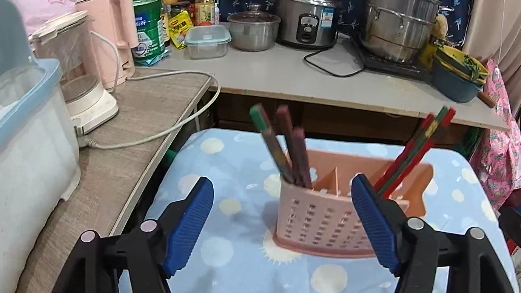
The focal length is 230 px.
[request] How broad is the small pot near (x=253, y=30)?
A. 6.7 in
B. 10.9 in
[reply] A.
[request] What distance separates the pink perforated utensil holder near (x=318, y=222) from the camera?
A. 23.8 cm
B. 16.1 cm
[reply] A.
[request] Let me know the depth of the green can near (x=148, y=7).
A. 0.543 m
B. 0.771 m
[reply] A.
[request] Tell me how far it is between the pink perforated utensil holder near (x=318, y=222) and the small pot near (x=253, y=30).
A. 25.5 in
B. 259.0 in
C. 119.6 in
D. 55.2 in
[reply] A.
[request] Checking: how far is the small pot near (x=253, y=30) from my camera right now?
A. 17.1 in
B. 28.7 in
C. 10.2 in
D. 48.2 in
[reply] B.
